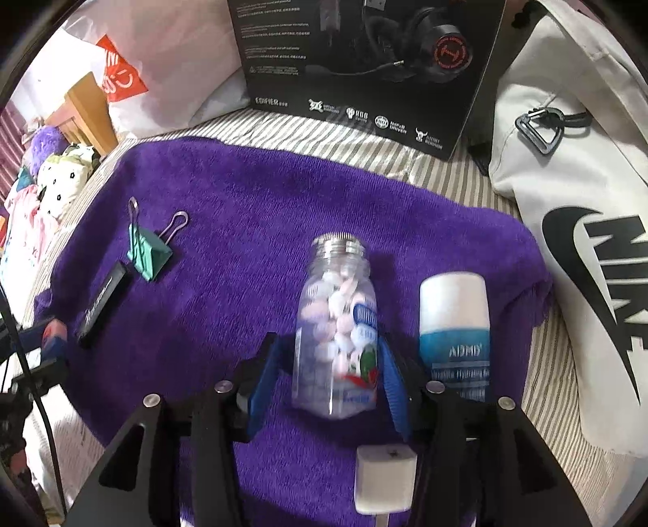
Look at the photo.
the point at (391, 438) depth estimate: 4.2 inches
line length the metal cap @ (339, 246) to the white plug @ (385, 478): 4.2 inches
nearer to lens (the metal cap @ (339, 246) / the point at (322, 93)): the metal cap @ (339, 246)
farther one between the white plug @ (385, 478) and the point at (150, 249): the point at (150, 249)
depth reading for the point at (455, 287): 4.0 inches
